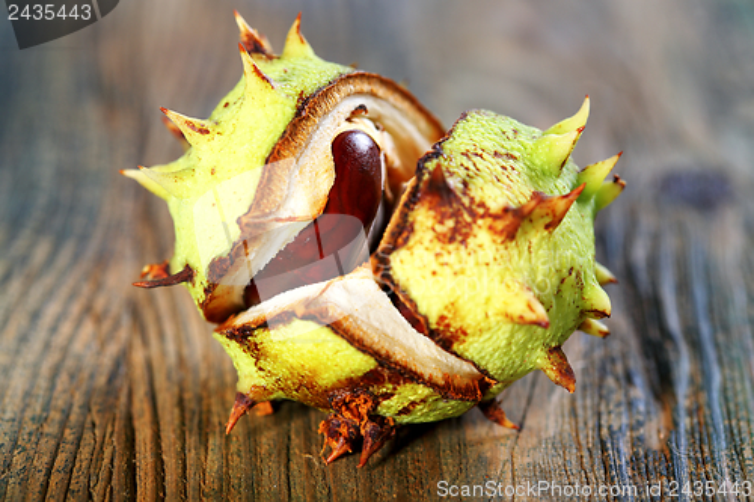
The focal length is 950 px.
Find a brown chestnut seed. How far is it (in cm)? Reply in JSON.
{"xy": [332, 225], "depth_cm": 11.6}
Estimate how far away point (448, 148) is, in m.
0.11
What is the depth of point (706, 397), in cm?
13.3
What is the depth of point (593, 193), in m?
0.12
